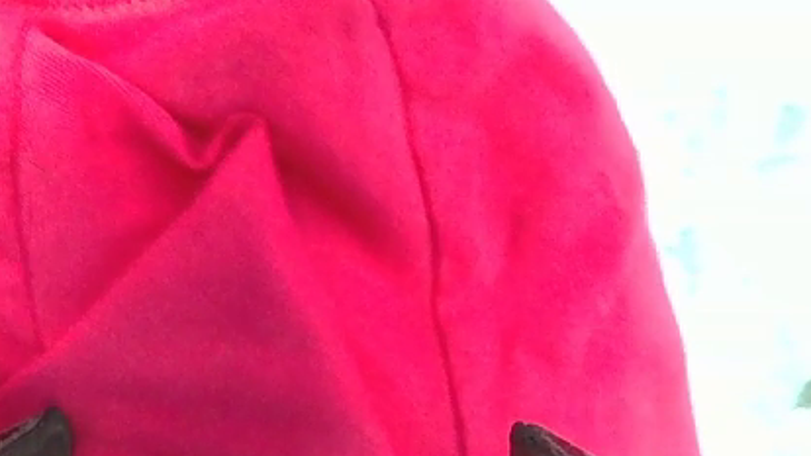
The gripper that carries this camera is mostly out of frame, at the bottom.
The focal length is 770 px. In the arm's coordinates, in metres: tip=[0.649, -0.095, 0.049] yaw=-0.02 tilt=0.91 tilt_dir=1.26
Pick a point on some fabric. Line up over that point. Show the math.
Fabric: at (226, 165)
Where the gripper would land: (284, 435)
Error right in the picture ≈ -0.012 m
Error up in the picture ≈ 0.052 m
Picture right, in the arm's axes = (cos(yaw), sin(yaw)) = (cos(-0.02), sin(-0.02)) = (1.000, -0.020)
Picture up, in the arm's axes = (-sin(yaw), cos(yaw)) = (0.020, 1.000)
Move = error right × picture right + error up × picture up = -0.012 × (1.000, -0.020) + 0.052 × (0.020, 1.000) = (-0.011, 0.052) m
New position = tip + move = (0.649, -0.095) + (-0.011, 0.052) = (0.638, -0.043) m
Distance to move = √((-0.011)² + 0.052²) = 0.053 m
Lined up to begin with (within 0.02 m)? 0.053 ≥ 0.02, so no
